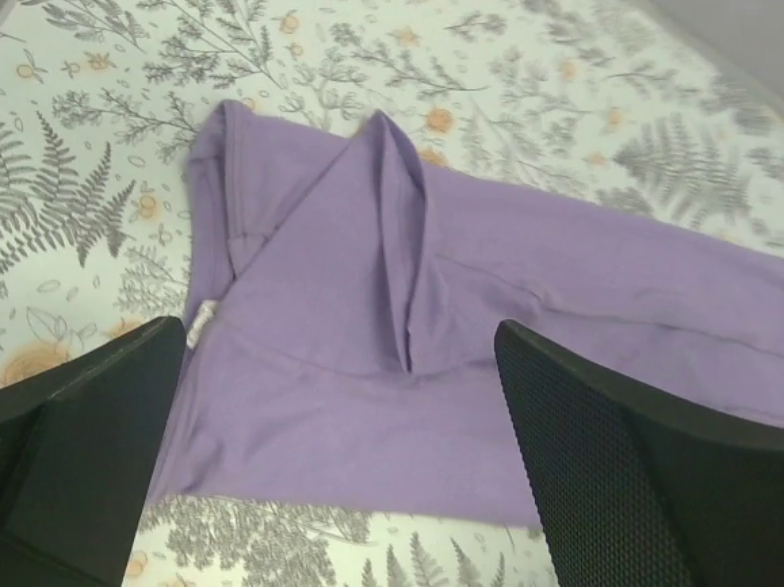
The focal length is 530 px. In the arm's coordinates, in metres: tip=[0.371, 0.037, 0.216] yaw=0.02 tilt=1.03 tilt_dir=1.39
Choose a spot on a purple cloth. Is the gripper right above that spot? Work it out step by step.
Purple cloth: pixel (364, 268)
Where the gripper would land: (238, 329)
Error right in the picture ≈ 0.085 m
Error up in the picture ≈ 0.043 m
Picture right, in the arm's axes = (cos(yaw), sin(yaw)) = (cos(0.02), sin(0.02)) = (1.000, 0.020)
Picture up, in the arm's axes = (-sin(yaw), cos(yaw)) = (-0.020, 1.000)
Move = error right · picture right + error up · picture up = 0.085 · (1.000, 0.020) + 0.043 · (-0.020, 1.000) = (0.084, 0.045) m
Goal = tip + move = (0.371, 0.037) + (0.084, 0.045) = (0.455, 0.082) m
Distance to move = √(0.084² + 0.045²) = 0.095 m
Lined up (within 0.02 m)? 0.095 ≥ 0.02, so no
